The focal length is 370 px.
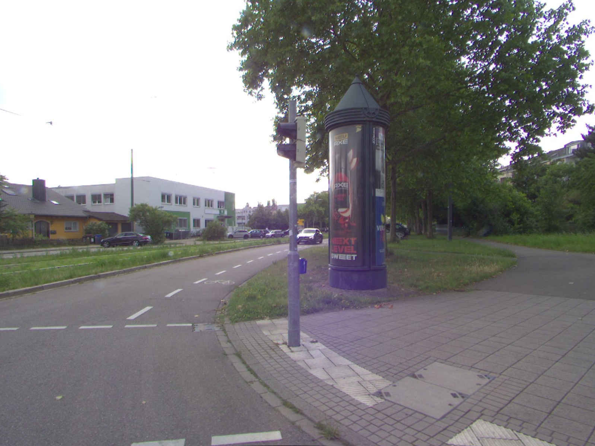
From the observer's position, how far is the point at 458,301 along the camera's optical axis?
829 centimetres

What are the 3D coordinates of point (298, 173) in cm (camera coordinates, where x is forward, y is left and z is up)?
(498, -1, 64)

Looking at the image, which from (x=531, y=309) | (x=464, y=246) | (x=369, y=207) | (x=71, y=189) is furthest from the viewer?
(x=71, y=189)

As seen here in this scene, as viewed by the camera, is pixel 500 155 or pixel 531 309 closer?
pixel 531 309

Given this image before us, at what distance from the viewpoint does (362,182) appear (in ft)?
30.1

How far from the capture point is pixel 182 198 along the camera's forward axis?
2485 inches

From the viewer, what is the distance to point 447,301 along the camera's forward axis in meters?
8.24

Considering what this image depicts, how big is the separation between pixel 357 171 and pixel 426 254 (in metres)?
10.6

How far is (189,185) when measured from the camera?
65005mm

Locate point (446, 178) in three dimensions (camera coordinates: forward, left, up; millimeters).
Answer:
(21954, -8771, 2532)

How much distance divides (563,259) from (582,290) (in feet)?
29.6

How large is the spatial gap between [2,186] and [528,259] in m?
44.2

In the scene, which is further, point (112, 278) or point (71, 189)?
point (71, 189)

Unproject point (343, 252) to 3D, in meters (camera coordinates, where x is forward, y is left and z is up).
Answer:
(9.36, -1.17, -0.74)

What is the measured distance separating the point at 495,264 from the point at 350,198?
349 inches

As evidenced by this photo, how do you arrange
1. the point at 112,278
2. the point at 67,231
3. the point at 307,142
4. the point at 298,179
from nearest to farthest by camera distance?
the point at 307,142 < the point at 298,179 < the point at 112,278 < the point at 67,231

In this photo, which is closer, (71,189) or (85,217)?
(85,217)

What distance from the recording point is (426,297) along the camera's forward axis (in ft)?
29.6

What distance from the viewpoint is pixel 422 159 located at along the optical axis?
20591 mm

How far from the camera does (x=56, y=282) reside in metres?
9.18

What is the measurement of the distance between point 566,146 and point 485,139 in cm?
8266

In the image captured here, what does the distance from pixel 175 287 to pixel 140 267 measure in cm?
445

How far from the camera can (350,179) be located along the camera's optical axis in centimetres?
923
